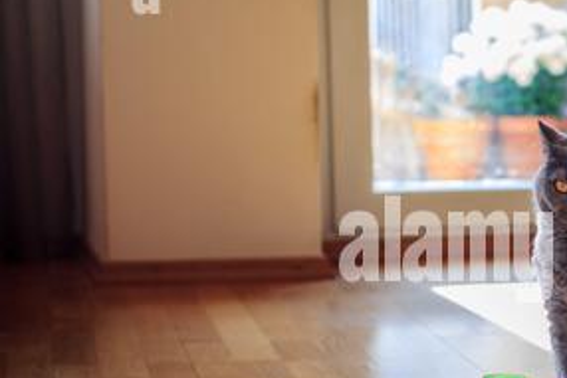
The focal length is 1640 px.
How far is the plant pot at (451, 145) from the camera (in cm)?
520.3
